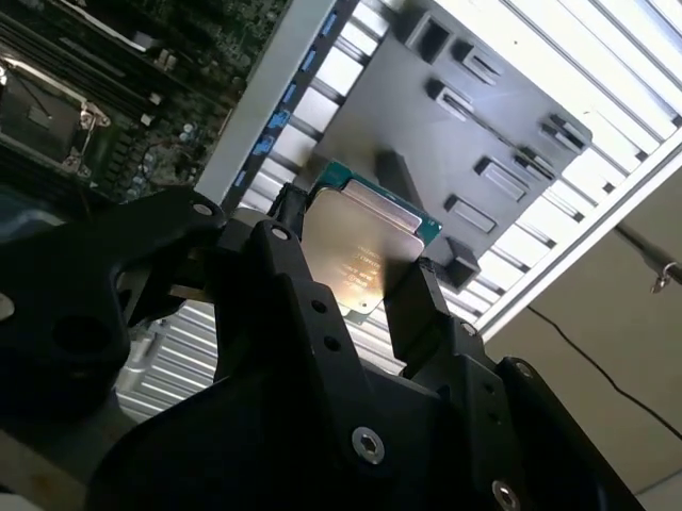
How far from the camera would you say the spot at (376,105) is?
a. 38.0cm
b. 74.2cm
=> a
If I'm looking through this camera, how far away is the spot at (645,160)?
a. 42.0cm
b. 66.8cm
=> a
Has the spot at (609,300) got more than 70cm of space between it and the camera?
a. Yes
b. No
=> a
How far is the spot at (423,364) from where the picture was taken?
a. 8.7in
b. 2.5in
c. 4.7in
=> c
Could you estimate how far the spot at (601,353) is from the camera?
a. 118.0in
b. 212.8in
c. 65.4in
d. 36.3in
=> c
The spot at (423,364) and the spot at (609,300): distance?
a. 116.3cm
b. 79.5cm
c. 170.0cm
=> c
